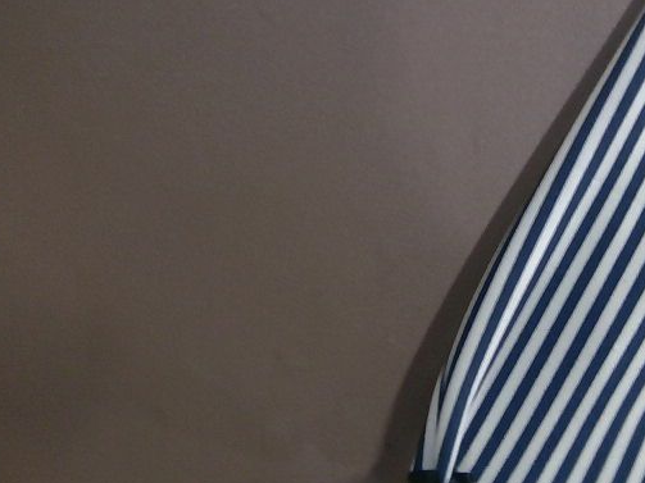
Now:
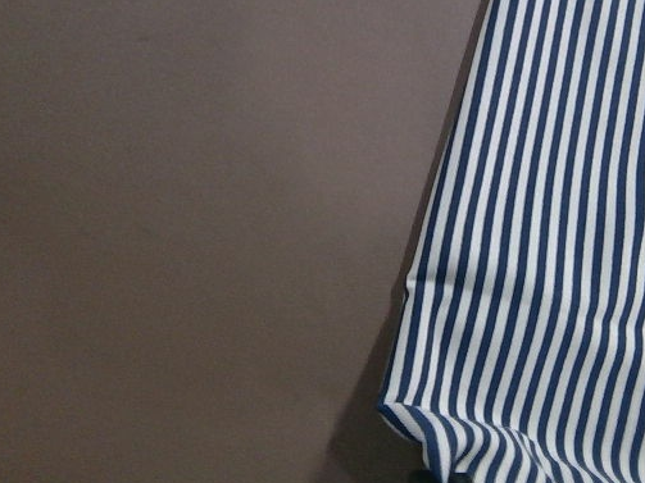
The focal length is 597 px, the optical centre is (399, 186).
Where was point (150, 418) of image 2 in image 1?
[210, 228]
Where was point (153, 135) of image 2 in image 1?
out of view
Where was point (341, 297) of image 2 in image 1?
[463, 158]
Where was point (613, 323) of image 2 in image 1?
out of view
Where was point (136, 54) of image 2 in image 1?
out of view
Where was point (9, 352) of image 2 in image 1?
[73, 108]
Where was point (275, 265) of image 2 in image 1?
[397, 99]
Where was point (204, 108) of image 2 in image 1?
out of view
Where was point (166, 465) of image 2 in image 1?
[213, 287]
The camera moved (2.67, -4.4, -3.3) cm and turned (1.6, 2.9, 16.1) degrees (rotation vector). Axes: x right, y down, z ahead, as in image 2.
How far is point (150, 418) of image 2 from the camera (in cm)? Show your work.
Same point in image 1: (210, 228)
Lens distortion: small
With the camera's turn undone = (210, 228) rotated by (-1.6, -2.9, -16.1) degrees = (198, 302)
Parallax in y = 302 - 418 = -116 px
Pixels from centre = 302 - 186 = 116 px
Depth = (focal length * move down - pixels from centre * move ahead) / parallax = (597 * (-4.4) - 116 * (-3.3)) / (-116) = (-2626.8 - (-382.8)) / (-116) = -2244 / (-116) = 19.3 cm
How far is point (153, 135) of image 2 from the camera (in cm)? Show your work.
Same point in image 1: out of view, so can't triangulate
Depth by eye ≈ 20.2 cm
